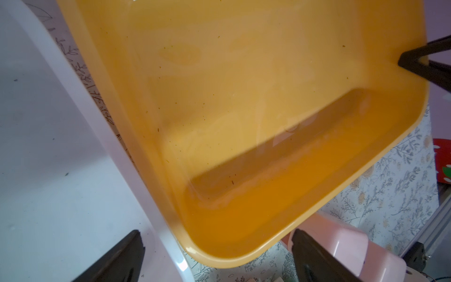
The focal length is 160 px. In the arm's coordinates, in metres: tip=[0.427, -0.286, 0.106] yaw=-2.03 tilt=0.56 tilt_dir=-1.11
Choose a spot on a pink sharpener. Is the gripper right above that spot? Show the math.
Pink sharpener: at (342, 246)
Where the gripper would land: (192, 192)
Error right in the picture ~ 0.138 m
Error up in the picture ~ -0.048 m
Picture right, in the arm's axes = (cos(yaw), sin(yaw)) = (cos(-2.03), sin(-2.03)) = (-0.443, -0.896)
Picture up, in the arm's axes = (-sin(yaw), cos(yaw)) = (0.896, -0.443)
Move = error right * picture right + error up * picture up = 0.138 * (-0.443, -0.896) + (-0.048) * (0.896, -0.443) = (-0.104, -0.102) m
Goal = tip + move = (0.427, -0.286) + (-0.104, -0.102) = (0.323, -0.388) m
Length of the move = sqrt((-0.104)**2 + (-0.102)**2) = 0.146 m
Lined up (within 0.02 m)? 0.146 >= 0.02, so no
